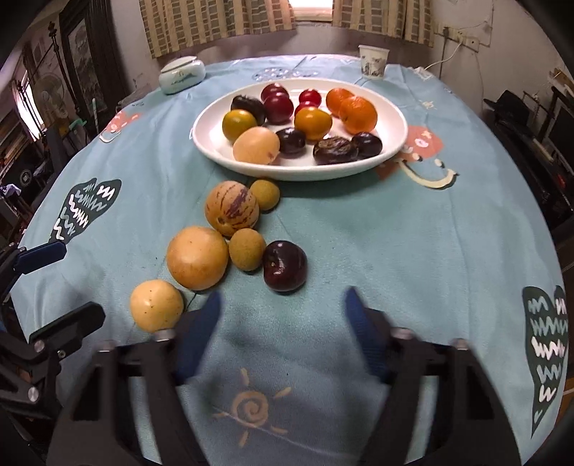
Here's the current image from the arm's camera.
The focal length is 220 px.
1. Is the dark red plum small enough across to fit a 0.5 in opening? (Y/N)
N
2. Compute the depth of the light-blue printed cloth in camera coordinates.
6.4 in
